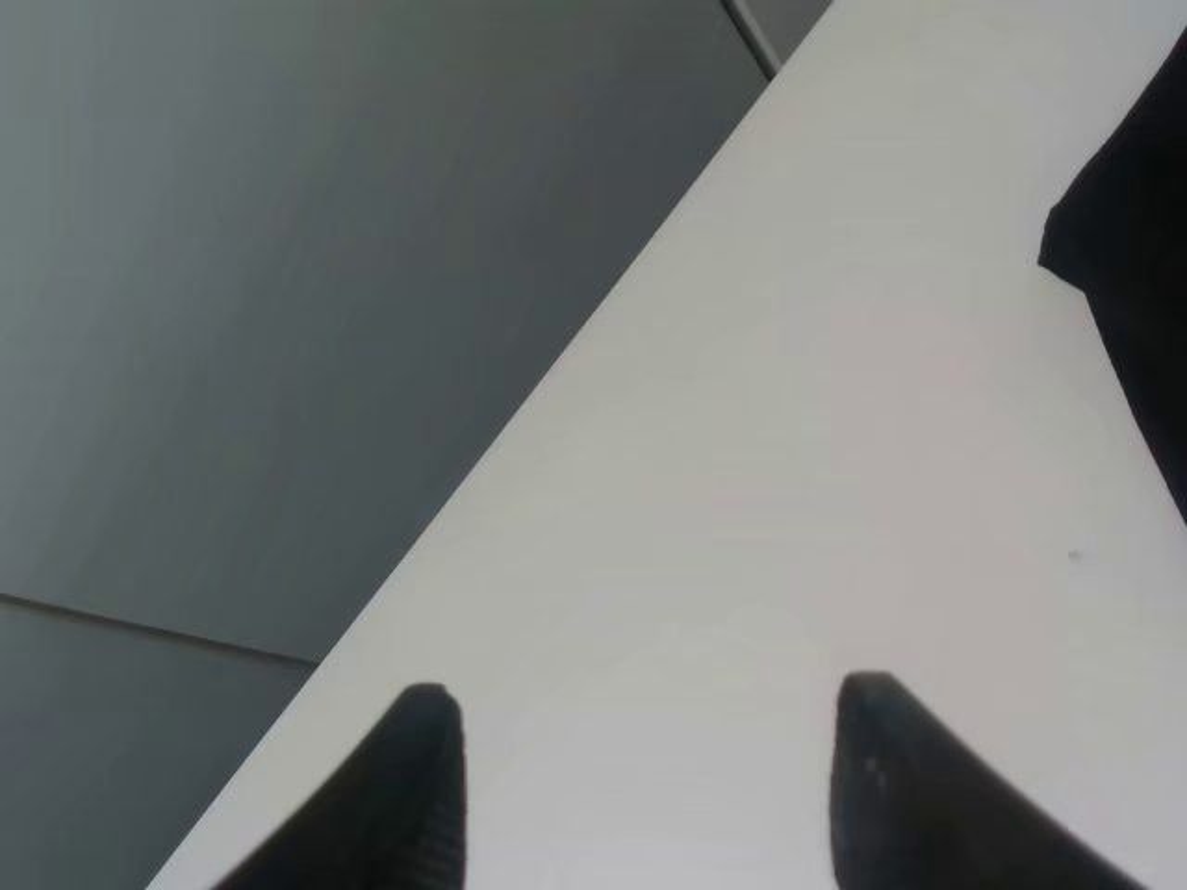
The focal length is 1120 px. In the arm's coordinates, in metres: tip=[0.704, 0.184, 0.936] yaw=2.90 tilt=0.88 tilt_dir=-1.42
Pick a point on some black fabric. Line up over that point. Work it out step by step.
Black fabric: pixel (1115, 240)
Spot straight below the gripper: (936, 831)
Error right in the picture ≈ 0.066 m
Error up in the picture ≈ 0.146 m
Picture right, in the arm's axes = (cos(yaw), sin(yaw)) = (cos(2.90), sin(2.90)) = (-0.971, 0.239)
Picture up, in the arm's axes = (-sin(yaw), cos(yaw)) = (-0.239, -0.971)
Move = error right · picture right + error up · picture up = 0.066 · (-0.971, 0.239) + 0.146 · (-0.239, -0.971) = (-0.099, -0.126) m
Target = tip + move = (0.704, 0.184) + (-0.099, -0.126) = (0.605, 0.058) m
Distance to move = √((-0.099)² + (-0.126)²) = 0.160 m
Lined up before moving (within 0.02 m)? 0.160 ≥ 0.02, so no
